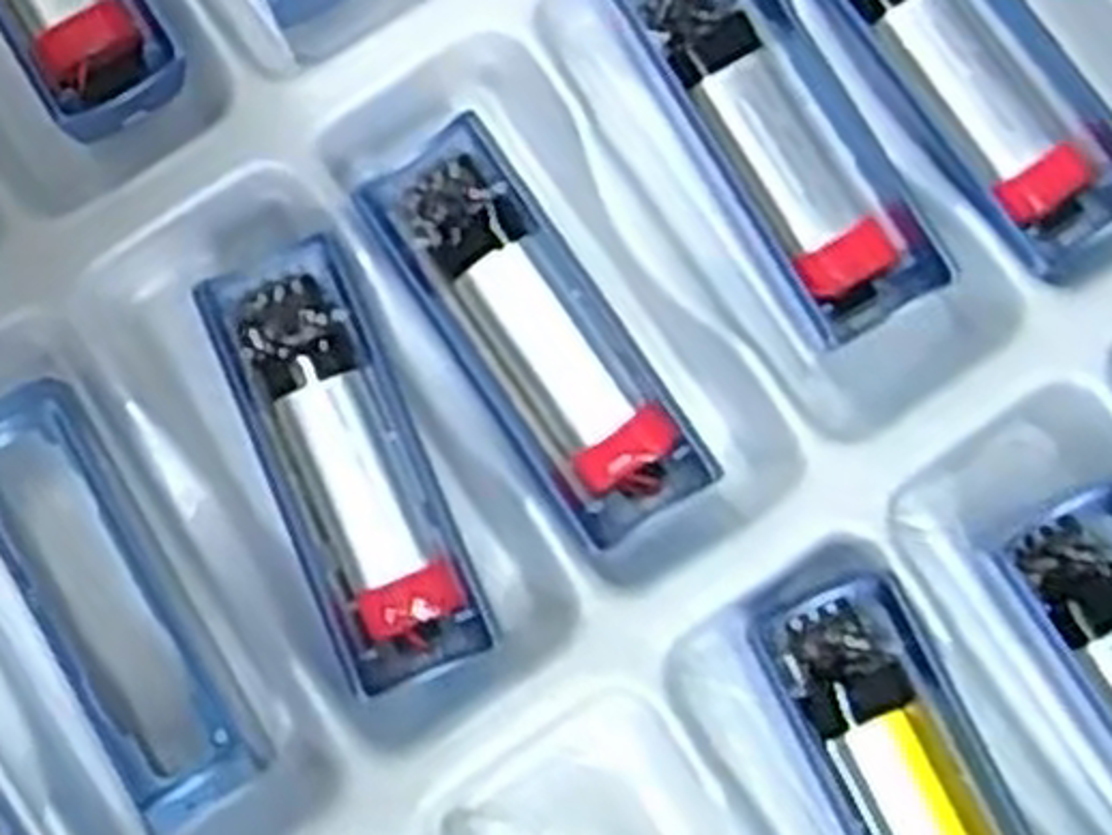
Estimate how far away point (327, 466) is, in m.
0.286
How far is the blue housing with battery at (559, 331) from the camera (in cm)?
30.0
